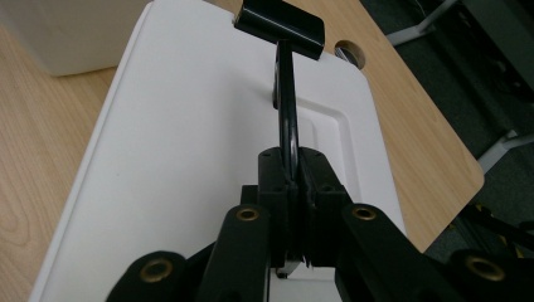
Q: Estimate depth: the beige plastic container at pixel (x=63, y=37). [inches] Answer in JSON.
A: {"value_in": 8.1}
